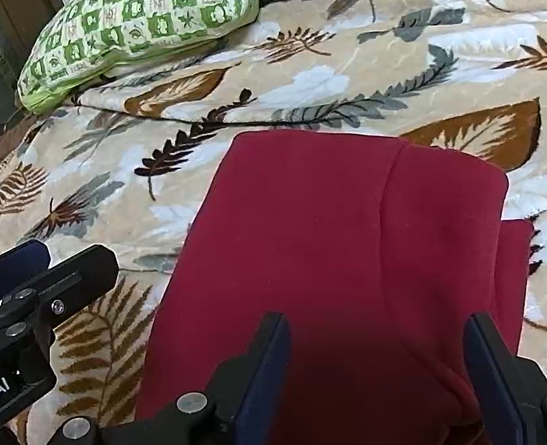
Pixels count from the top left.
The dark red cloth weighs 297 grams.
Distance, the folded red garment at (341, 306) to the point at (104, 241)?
27.2 centimeters

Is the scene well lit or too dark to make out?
Well lit

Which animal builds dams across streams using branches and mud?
The beaver

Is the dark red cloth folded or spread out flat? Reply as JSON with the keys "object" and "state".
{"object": "dark red cloth", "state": "folded"}

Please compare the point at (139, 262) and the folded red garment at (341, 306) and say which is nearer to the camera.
The folded red garment at (341, 306)

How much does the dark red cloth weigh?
297 grams

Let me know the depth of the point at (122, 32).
57.4 centimeters

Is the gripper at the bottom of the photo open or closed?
Open, fingers apart

